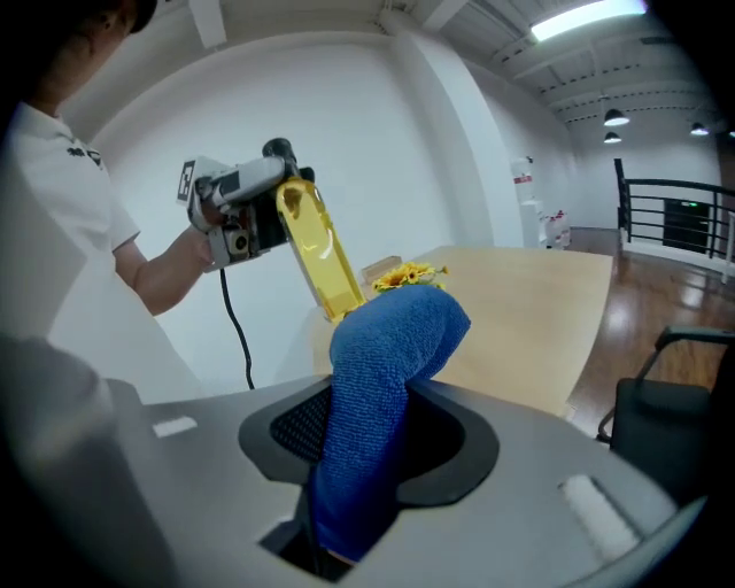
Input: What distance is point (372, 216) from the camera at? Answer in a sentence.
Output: Point (372, 216) lies at roughly 39.8 inches from the camera.
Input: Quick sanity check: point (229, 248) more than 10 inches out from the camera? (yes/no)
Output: no
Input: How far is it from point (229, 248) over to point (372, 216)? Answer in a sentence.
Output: distance from point (229, 248) to point (372, 216) is roughly 37.3 inches
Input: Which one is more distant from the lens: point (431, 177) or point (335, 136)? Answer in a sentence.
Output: Checking point (431, 177) against point (335, 136), the farther from the camera turns out to be point (431, 177).
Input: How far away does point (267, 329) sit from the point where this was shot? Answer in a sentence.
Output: From the lens, point (267, 329) is about 35.9 inches away.
